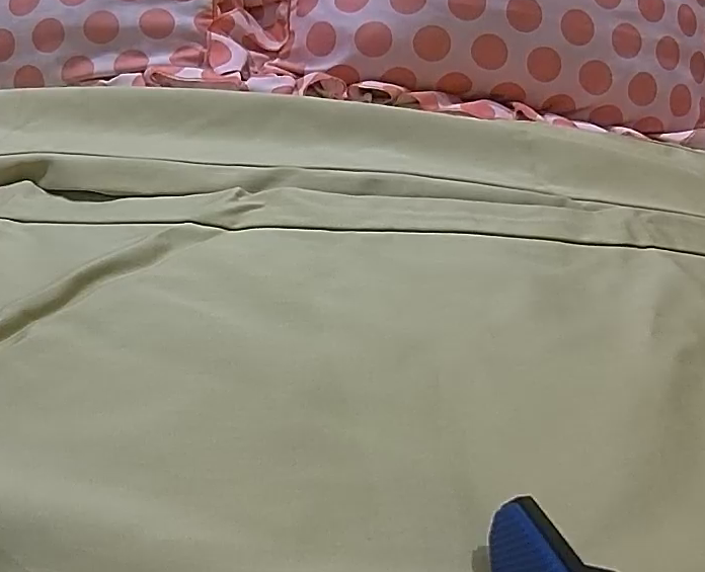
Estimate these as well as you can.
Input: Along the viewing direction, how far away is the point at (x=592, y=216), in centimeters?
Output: 27.6 cm.
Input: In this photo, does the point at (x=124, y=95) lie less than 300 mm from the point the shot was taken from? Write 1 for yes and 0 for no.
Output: 0
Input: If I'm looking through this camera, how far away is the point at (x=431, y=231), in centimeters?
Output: 24.7 cm.
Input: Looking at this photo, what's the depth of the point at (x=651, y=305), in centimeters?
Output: 20.8 cm.
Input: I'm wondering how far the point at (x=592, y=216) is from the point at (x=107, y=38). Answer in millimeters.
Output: 384 mm.
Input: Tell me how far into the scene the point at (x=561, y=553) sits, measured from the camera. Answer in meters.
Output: 0.093 m.
